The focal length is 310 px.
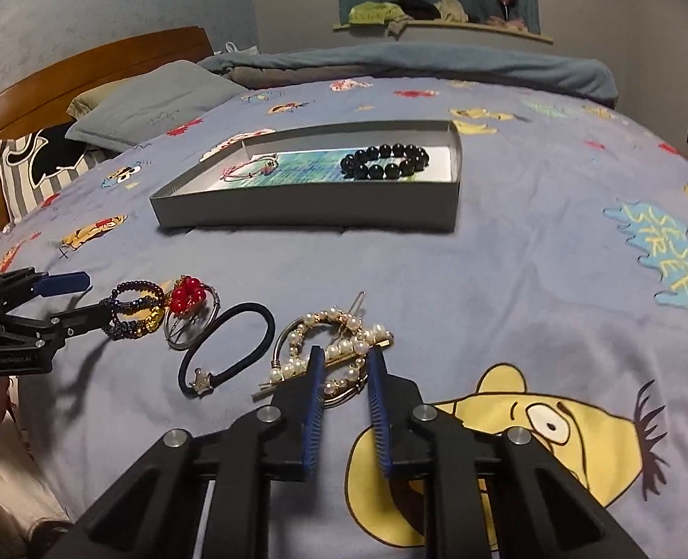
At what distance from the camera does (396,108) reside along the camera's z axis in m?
0.542

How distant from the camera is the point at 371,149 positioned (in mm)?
318

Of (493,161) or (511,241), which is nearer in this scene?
(511,241)

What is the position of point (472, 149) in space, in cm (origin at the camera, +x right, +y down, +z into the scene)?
(15.2, -15.4, 31.4)

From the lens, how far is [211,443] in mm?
68

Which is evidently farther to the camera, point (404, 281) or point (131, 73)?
point (131, 73)

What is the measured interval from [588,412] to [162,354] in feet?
0.769

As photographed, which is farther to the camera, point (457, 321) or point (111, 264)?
point (111, 264)

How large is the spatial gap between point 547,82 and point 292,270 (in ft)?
3.919

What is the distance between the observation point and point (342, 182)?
0.195 m

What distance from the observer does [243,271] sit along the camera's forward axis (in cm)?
19.8

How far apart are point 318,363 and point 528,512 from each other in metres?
0.086

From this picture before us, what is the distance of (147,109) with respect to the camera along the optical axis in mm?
739

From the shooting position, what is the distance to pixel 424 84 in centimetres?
79.8

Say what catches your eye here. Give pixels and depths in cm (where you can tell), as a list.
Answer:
- blue cartoon-print bed cover [521,275]: 14.8 cm
- black bead bracelet [384,161]
- small metal charm [201,382]: 13.4 cm
- shallow grey cardboard box [308,210]: 21.8 cm
- thin pink cord bracelet [251,168]

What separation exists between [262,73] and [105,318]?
4.330 ft

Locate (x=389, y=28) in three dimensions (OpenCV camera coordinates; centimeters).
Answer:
(32.9, -181.3, 163.0)

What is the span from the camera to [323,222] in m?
0.221
